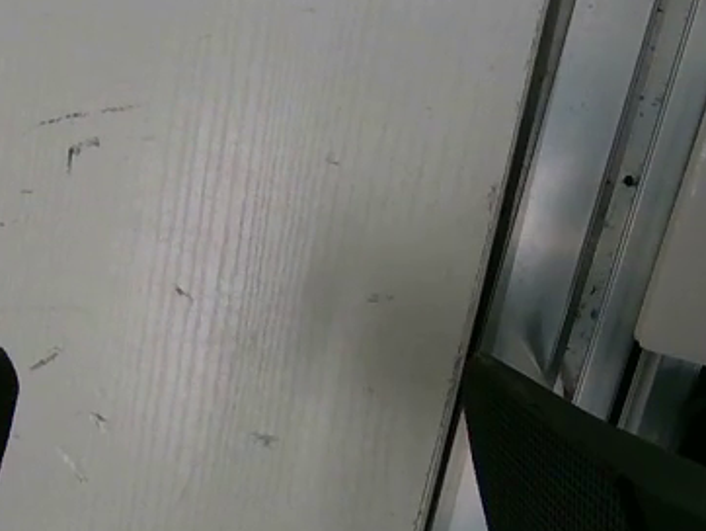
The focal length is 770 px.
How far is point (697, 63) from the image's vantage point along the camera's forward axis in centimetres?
20.8

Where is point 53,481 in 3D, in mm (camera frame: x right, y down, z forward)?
(-98, 71, 240)

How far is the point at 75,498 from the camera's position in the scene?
9.40 inches

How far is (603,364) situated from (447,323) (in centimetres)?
4.7

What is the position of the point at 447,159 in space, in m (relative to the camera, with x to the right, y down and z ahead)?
(0.024, -0.028, 0.206)

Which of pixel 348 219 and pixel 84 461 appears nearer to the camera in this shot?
pixel 348 219

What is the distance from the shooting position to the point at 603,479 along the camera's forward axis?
9.1cm

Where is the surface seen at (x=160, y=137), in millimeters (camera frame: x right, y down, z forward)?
(-57, -38, 222)

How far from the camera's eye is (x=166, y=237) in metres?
0.22

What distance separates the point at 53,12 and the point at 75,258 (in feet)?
0.25

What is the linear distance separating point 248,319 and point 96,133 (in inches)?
2.88

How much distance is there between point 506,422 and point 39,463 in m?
0.17

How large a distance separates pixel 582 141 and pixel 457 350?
0.07 m

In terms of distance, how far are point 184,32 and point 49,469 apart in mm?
145

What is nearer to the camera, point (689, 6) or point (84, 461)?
point (689, 6)

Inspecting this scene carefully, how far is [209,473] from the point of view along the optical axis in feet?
0.75

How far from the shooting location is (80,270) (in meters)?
0.23

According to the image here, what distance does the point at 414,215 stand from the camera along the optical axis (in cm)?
20.9

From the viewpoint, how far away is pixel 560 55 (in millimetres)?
214

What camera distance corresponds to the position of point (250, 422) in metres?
0.22
